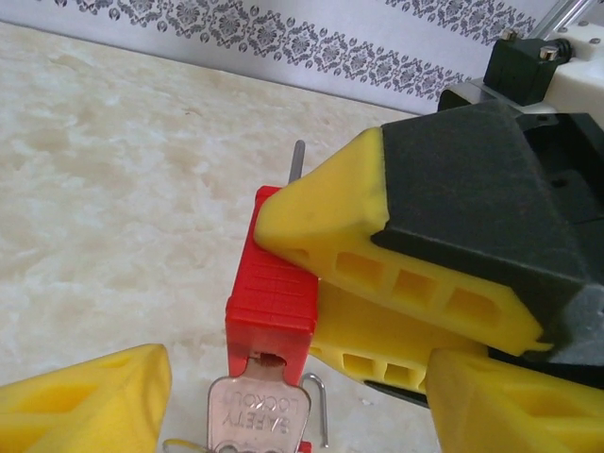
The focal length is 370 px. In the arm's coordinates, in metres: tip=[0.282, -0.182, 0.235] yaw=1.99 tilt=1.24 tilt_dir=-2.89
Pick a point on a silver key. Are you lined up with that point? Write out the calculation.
Silver key: at (259, 414)
Spot straight below the gripper: (298, 365)
Offset right in the picture: about -0.004 m
Offset up in the picture: about -0.009 m
Picture right, in the arm's axes = (cos(yaw), sin(yaw)) = (cos(1.99), sin(1.99)) = (-0.407, 0.913)
Picture up, in the arm's axes = (-sin(yaw), cos(yaw)) = (-0.913, -0.407)
Move = offset right * picture right + offset up * picture up = -0.004 * (-0.407, 0.913) + (-0.009) * (-0.913, -0.407) = (0.010, 0.000) m
Target = tip + move = (0.282, -0.182) + (0.010, 0.000) = (0.292, -0.182) m
Length of the move = sqrt(0.010^2 + 0.000^2) = 0.010 m
Lined up (within 0.02 m)? 0.010 < 0.02, so yes
